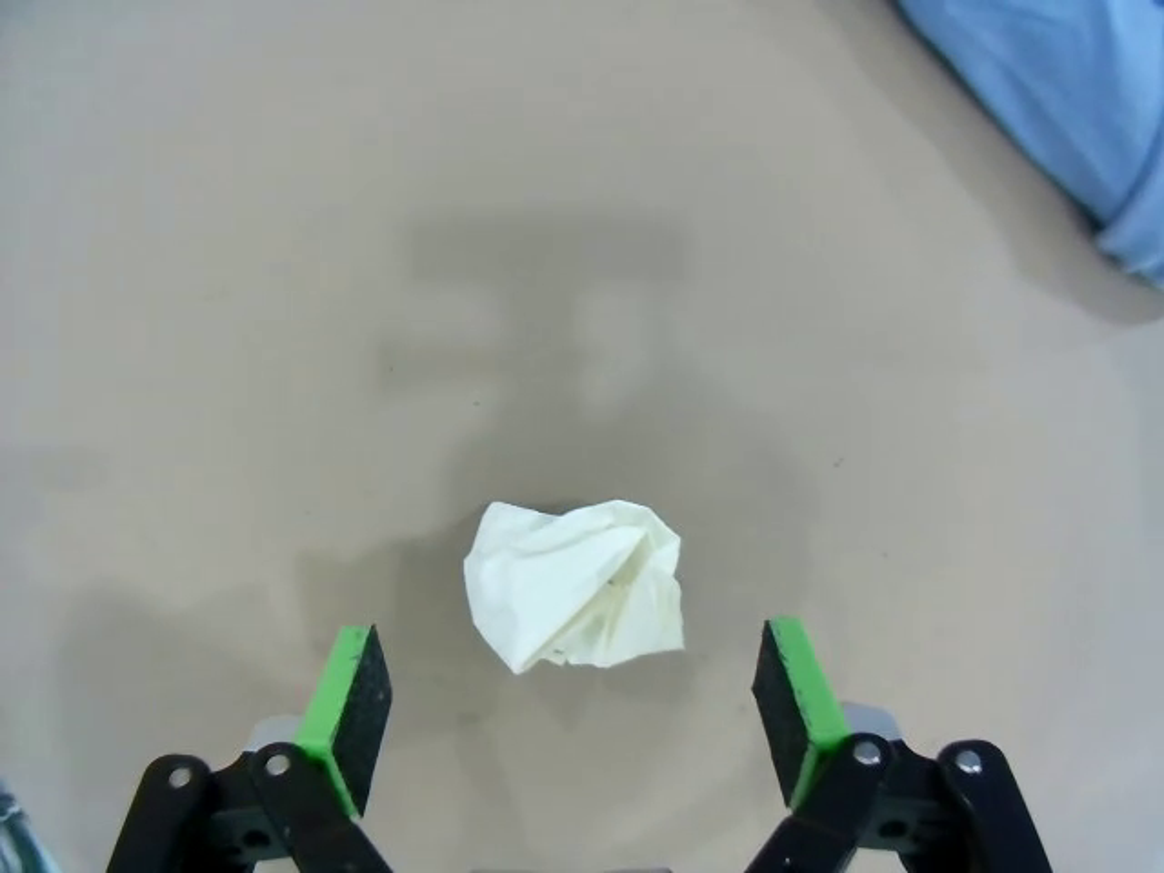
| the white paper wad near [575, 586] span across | 5.6 cm |
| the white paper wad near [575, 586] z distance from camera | 16.2 cm |
